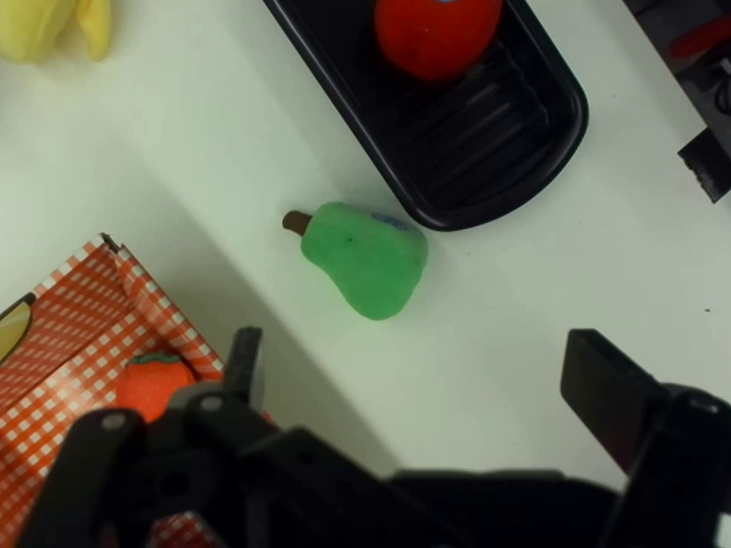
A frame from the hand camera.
(1) In terms of distance to the camera, which is greater: the black grill pan seen at <461, 153> or the green pear seen at <366, 258>? Answer in a sentence.
Solution: That's the black grill pan.
(2) Length of the green pear seen at <366, 258> (longest side)? Measure in centimetres. A rough figure will do. Tell me briefly.
Solution: 8 cm, roughly.
(3) Check whether the green pear seen at <366, 258> measures more than 3.4 cm from side to side. Reply YES or NO.
Solution: YES
(4) Looking at this photo, what's the depth of the red tomato seen at <438, 33>? Measure in centimetres. A rough figure will do. Tell me briefly.
Solution: Looks like 34 cm.
